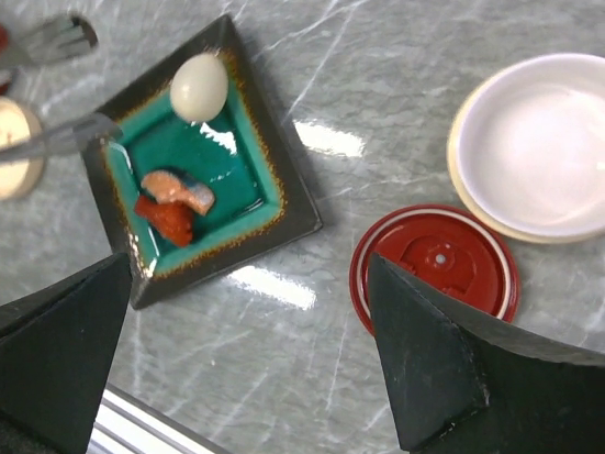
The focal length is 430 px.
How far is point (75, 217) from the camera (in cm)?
47.8
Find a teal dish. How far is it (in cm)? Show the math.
Position in the image: (235, 152)
Edges: (144, 75), (229, 267)
Size in pixels = √((229 - 144)² + (267 - 75)²) = 210 px
Real size ≈ 20.2 cm
Distance from the camera = focal length · real size / size in pixels = 430 · 20.2 / 210 = 41.4 cm
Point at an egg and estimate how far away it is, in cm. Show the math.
Position in the image: (201, 84)
Edges: (199, 54), (199, 121)
Size in pixels = 121 - 54 = 67 px
Real size ≈ 5.7 cm
Distance from the camera = focal length · real size / size in pixels = 430 · 5.7 / 67 = 36.6 cm
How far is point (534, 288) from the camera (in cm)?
30.6
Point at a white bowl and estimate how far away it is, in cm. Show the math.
Position in the image: (525, 150)
Edges: (525, 61), (525, 240)
Size in pixels = 240 - 61 = 179 px
Real size ≈ 11.1 cm
Distance from the camera = focal length · real size / size in pixels = 430 · 11.1 / 179 = 26.7 cm
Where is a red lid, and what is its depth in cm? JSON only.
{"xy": [440, 243], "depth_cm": 32.4}
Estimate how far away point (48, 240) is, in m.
0.494
